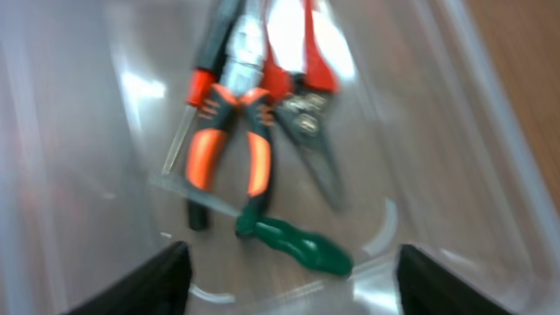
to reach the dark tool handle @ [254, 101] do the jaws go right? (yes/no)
no
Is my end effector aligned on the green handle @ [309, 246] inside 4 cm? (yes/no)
no
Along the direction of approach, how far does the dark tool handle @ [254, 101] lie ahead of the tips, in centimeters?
10.6 cm
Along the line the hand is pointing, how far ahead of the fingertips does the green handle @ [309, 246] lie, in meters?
0.068 m
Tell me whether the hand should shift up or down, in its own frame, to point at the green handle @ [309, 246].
down
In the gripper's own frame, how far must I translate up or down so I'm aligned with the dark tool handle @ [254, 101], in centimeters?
2.0 cm up
